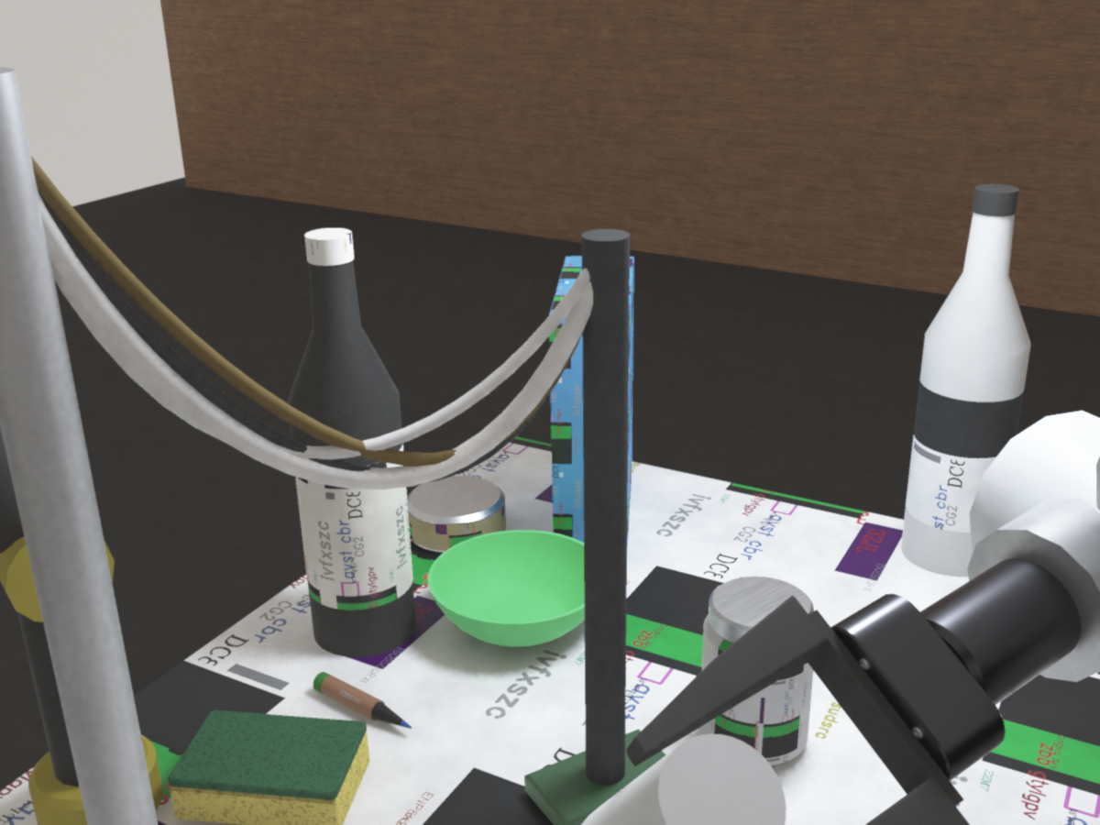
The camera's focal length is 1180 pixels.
How far away does the can located at (454, 511) sit from the point where this was shot?
Options: 24in | 38in
38in
Camera-to-spot at (254, 343) range?
Options: 324in | 155in
155in
How far from the camera would you say the bottle located at (966, 390) is?
Options: 50in | 34in | 24in | 71in
34in
Report the depth value at the marker located at (356, 699).
Options: 147in | 67in | 31in
31in
closest to cam between the spot at (1027, 412) and the spot at (189, 77)?
Options: the spot at (1027, 412) | the spot at (189, 77)
the spot at (1027, 412)
How far does the spot at (417, 566) lie from the point of view of this shot?
Options: 38in | 70in
38in
